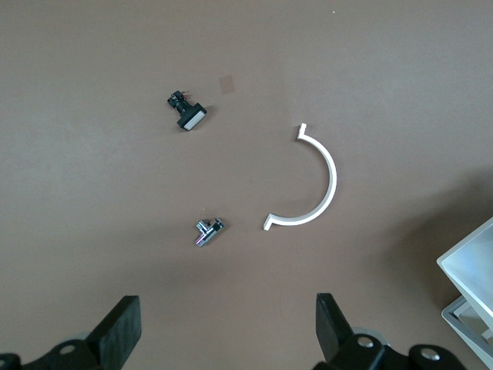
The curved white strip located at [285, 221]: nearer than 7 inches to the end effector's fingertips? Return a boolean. False
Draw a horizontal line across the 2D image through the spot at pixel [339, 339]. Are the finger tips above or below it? Above
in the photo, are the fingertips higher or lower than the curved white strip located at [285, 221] Lower
